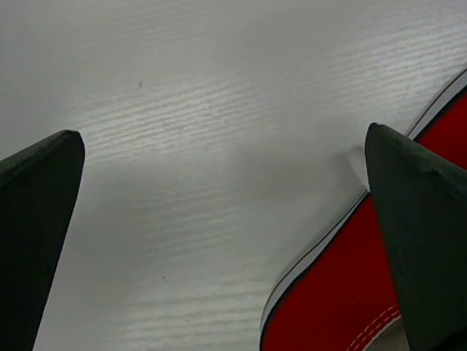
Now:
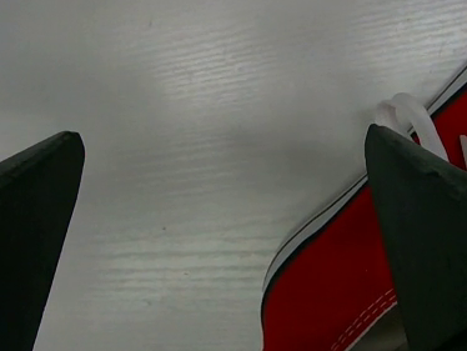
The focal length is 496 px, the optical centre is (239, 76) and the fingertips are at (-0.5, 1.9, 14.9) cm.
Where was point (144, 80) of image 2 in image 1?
[137, 137]
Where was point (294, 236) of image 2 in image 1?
[289, 272]
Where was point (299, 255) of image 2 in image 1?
[294, 288]
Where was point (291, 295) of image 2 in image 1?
[289, 325]
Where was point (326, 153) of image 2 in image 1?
[310, 194]
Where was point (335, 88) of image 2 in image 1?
[313, 133]
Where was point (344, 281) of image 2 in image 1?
[335, 312]
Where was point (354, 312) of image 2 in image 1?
[345, 342]
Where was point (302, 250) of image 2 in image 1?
[297, 283]
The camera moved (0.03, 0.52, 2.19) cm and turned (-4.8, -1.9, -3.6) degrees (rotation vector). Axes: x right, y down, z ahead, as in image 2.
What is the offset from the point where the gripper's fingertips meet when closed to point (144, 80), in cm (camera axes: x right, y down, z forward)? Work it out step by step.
In image 1: (137, 137)
Lens distortion: small
Without the rotation = (137, 137) rotated by (4.8, 1.9, 3.6) degrees = (152, 89)
Disparity in y = 89 - 80 = 9 px, too small to triangulate
Estimated depth ~ 25.4 cm
Right of the camera = (x - centre x) * depth / focal length = (144 - 239) * 25.4 / 496 = -4.9 cm
Down from the camera = (y - centre y) * depth / focal length = (80 - 76) * 25.4 / 496 = 0.2 cm
From the fingertips = (right, down, depth) - fingertips = (-4.9, 0.2, 25.4) - (-0.5, 1.9, 14.9) = (-4.4, -1.7, 10.5) cm
Between the fingers? no
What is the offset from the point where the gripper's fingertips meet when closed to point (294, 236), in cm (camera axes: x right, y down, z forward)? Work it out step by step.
In image 1: (289, 272)
Lens distortion: small
Without the rotation = (289, 272) rotated by (4.8, 1.9, 3.6) degrees = (293, 229)
Disparity in y = 229 - 236 = -7 px, too small to triangulate
Estimated depth ~ 22.7 cm
Right of the camera = (x - centre x) * depth / focal length = (294 - 239) * 22.7 / 496 = 2.5 cm
Down from the camera = (y - centre y) * depth / focal length = (236 - 76) * 22.7 / 496 = 7.3 cm
From the fingertips = (right, down, depth) - fingertips = (2.5, 7.3, 22.7) - (-0.5, 1.9, 14.9) = (3.0, 5.4, 7.8) cm
Between the fingers? no
